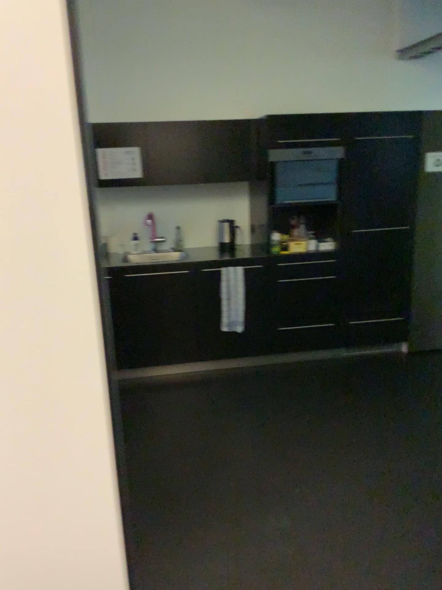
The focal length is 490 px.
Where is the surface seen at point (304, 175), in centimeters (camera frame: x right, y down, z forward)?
(61, -82, 353)

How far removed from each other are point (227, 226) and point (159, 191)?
0.65m

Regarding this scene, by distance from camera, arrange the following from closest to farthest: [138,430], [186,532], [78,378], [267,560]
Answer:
[78,378]
[267,560]
[186,532]
[138,430]

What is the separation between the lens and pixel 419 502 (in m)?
2.25

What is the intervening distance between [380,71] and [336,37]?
0.47 meters

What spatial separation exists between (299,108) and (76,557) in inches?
150

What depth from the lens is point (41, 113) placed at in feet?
2.13

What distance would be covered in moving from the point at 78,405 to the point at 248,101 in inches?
142

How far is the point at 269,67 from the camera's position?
12.7 feet

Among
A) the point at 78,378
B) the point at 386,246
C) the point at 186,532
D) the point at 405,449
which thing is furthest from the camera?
the point at 386,246

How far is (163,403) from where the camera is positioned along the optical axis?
10.8 feet

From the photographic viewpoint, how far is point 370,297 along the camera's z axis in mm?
3832

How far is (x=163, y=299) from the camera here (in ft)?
11.7

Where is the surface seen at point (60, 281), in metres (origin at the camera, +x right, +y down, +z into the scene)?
(-0.23, -0.01, 0.70)

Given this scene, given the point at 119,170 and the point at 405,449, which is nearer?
the point at 405,449

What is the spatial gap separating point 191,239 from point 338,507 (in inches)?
97.3

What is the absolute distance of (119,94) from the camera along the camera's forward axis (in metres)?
3.78

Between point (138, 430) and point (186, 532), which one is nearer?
point (186, 532)

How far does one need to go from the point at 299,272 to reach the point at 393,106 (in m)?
1.69

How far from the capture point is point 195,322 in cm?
367

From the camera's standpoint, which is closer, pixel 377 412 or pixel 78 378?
pixel 78 378

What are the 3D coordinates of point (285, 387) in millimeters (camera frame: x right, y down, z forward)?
(467, 704, 3477)

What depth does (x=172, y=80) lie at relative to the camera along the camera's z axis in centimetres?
379
